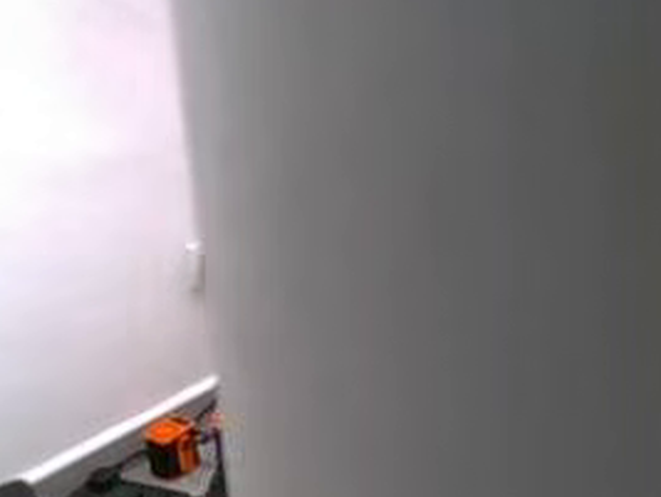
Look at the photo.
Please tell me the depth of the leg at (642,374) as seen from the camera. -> 4.3 centimeters.
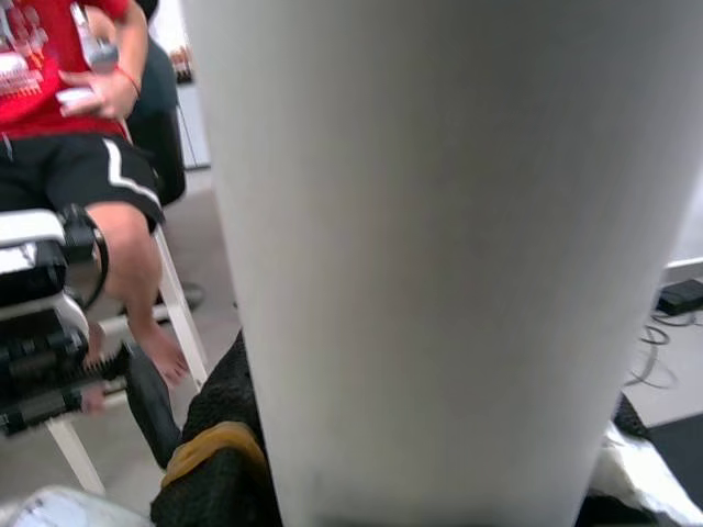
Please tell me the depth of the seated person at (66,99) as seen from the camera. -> 87.7 centimeters.
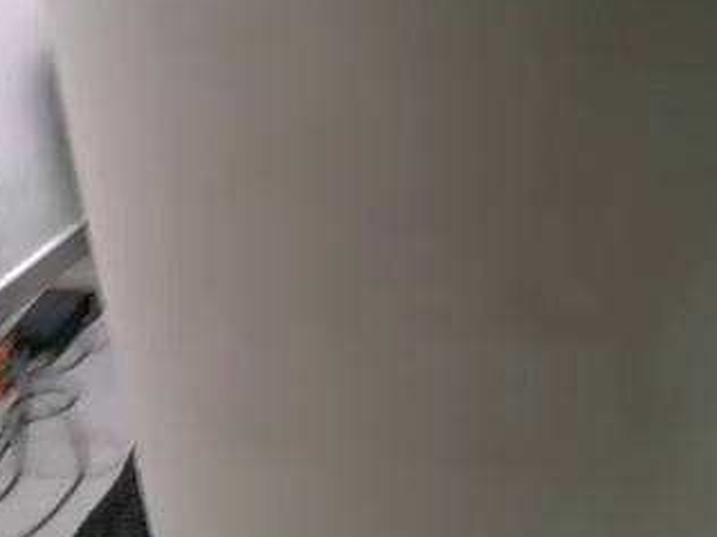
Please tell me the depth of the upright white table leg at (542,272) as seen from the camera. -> 4.2 centimeters.
